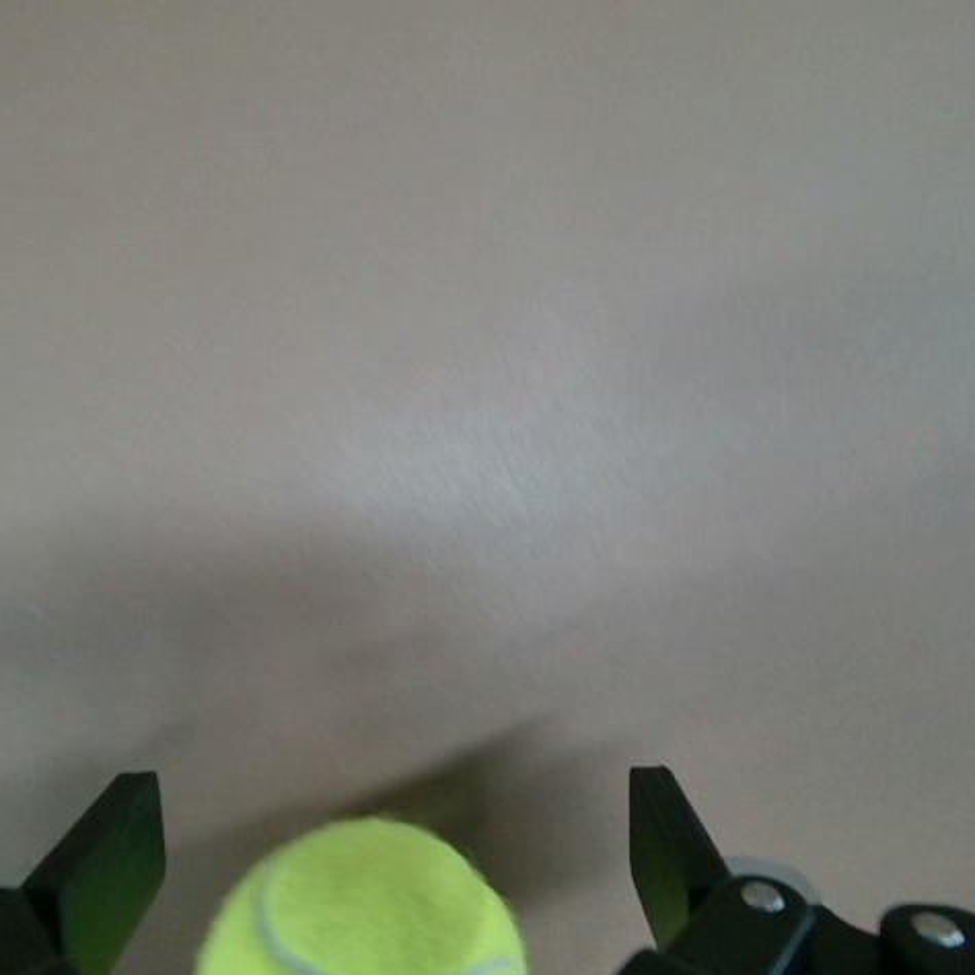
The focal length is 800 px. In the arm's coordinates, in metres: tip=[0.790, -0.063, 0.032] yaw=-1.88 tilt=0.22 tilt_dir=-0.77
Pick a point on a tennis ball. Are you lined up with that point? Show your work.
Tennis ball: at (369, 904)
Going straight down, the gripper lands at: (389, 745)
Gap right in the picture ≈ -0.006 m
Gap up in the picture ≈ -0.021 m
Picture right, in the arm's axes = (cos(yaw), sin(yaw)) = (cos(-1.88), sin(-1.88)) = (-0.304, -0.953)
Picture up, in the arm's axes = (-sin(yaw), cos(yaw)) = (0.953, -0.304)
Move = gap right * picture right + gap up * picture up = -0.006 * (-0.304, -0.953) + (-0.021) * (0.953, -0.304) = (-0.018, 0.012) m
Target = tip + move = (0.790, -0.063) + (-0.018, 0.012) = (0.772, -0.051) m
Length of the move = sqrt((-0.018)^2 + 0.012^2) = 0.022 m
Lined up (within 0.02 m)? 0.022 >= 0.02, so no
